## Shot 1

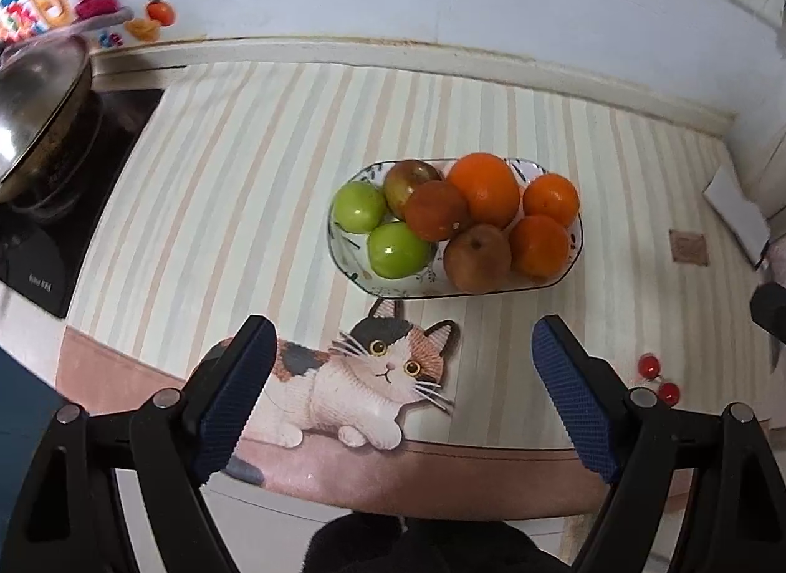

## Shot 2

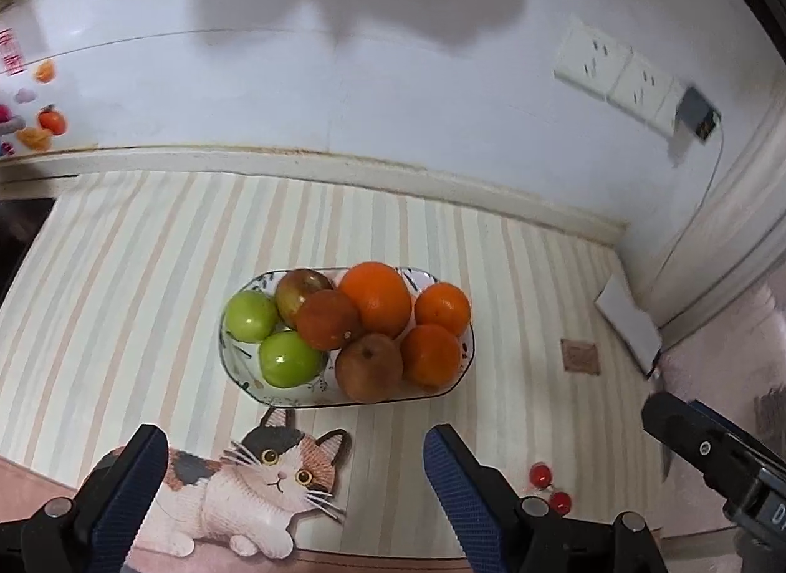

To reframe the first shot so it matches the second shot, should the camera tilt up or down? up
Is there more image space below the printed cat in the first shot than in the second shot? yes
